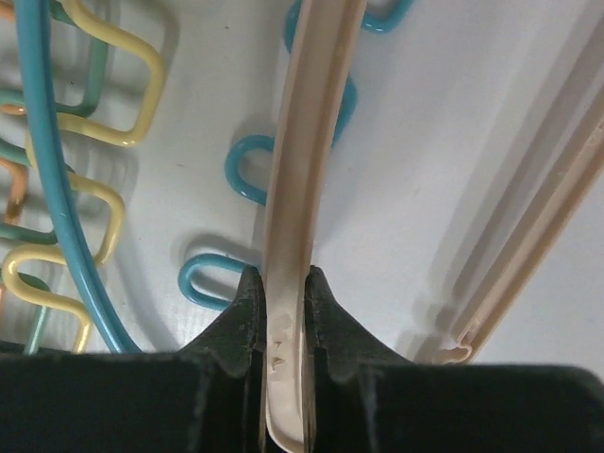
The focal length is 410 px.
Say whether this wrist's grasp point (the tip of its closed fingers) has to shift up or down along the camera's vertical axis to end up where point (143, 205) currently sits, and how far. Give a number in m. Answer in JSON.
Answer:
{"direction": "up", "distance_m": 0.025}

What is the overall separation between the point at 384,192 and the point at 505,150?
0.154ft

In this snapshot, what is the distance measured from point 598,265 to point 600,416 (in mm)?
177

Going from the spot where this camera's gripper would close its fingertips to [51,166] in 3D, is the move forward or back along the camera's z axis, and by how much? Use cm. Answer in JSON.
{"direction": "back", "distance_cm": 3.4}

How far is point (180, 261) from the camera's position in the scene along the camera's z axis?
15.9 centimetres

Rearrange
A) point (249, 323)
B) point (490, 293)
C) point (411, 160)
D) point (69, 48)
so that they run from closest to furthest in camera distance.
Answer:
point (249, 323) < point (69, 48) < point (411, 160) < point (490, 293)

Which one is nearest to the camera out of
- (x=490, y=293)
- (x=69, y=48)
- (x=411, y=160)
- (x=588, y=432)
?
(x=588, y=432)

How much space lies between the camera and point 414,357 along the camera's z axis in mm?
187

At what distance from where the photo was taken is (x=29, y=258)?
0.138m

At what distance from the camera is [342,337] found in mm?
84

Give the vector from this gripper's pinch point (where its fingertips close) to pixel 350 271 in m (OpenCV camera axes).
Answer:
(0.025, 0.001, 0.017)

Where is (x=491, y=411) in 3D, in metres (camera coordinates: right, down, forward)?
(0.015, 0.015, 0.032)

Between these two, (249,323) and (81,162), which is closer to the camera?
(249,323)

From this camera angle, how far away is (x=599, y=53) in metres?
0.141

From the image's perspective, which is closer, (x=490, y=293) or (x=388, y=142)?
(x=388, y=142)

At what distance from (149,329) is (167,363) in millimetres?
149

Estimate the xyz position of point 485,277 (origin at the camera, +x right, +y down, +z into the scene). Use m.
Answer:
(0.077, 0.022, 0.172)

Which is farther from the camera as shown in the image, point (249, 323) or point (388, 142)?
point (388, 142)

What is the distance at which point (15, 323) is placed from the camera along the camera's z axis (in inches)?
6.36

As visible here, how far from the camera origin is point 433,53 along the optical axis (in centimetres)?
13.7

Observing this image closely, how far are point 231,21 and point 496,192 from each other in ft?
0.375

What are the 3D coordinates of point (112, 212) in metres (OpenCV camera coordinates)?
(-0.065, -0.005, 0.137)

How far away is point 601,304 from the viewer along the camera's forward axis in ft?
0.603

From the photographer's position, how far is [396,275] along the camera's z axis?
0.555 ft

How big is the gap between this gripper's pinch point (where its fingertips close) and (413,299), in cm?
6.0

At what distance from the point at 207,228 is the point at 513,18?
0.421 feet

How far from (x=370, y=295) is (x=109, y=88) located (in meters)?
0.125
